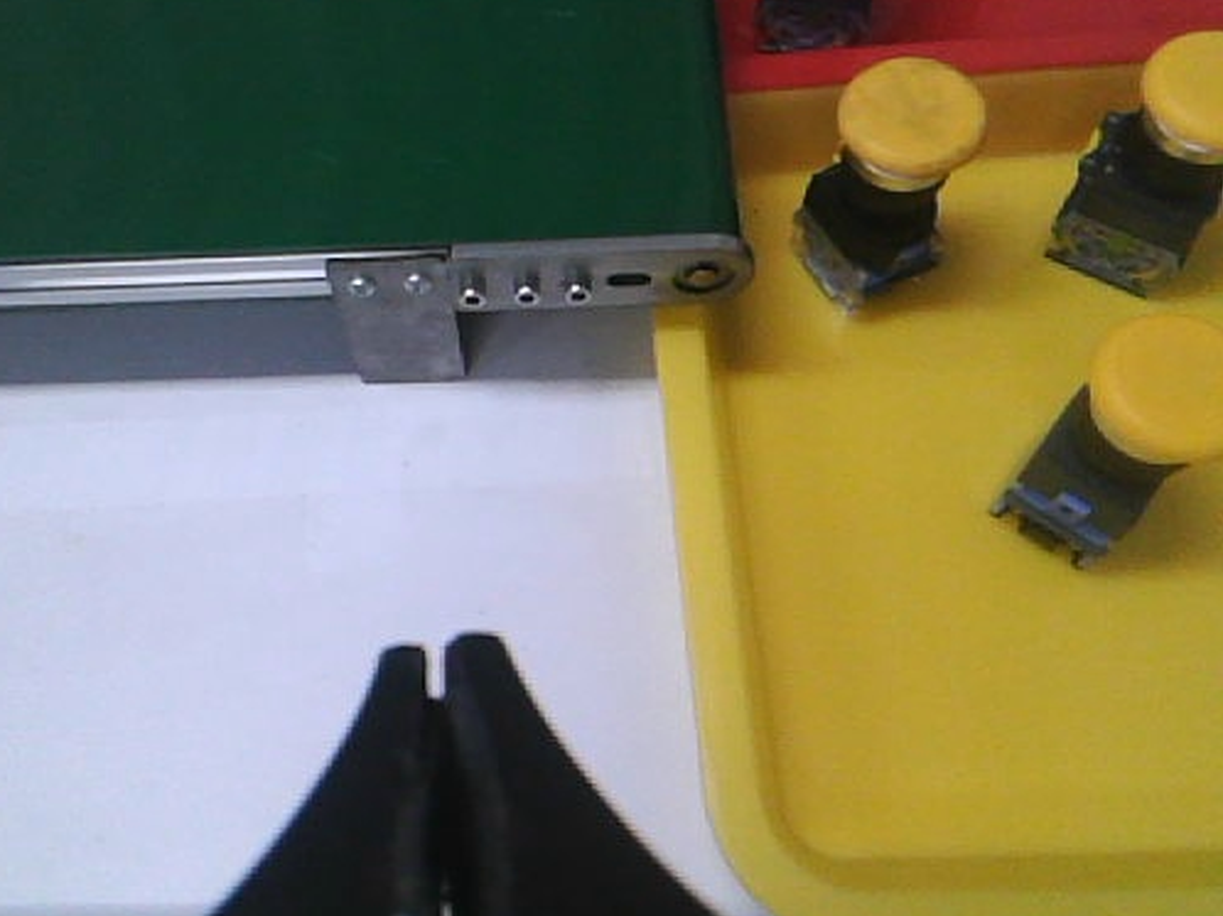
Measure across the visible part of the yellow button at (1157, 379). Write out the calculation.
True size ≈ 3.5 cm
Edges: (1157, 315), (1157, 462)
Size in pixels = 462 - 315 = 147 px
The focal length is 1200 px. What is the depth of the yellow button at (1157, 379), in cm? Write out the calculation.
Depth = focal length · true size / size in pixels = 1200 · 3.5 / 147 = 28.6 cm
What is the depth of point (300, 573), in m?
0.361
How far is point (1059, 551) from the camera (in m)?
0.338
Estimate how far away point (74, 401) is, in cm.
39.6
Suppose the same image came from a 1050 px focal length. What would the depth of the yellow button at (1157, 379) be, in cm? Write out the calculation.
Depth = focal length · true size / size in pixels = 1050 · 3.5 / 147 = 25.0 cm
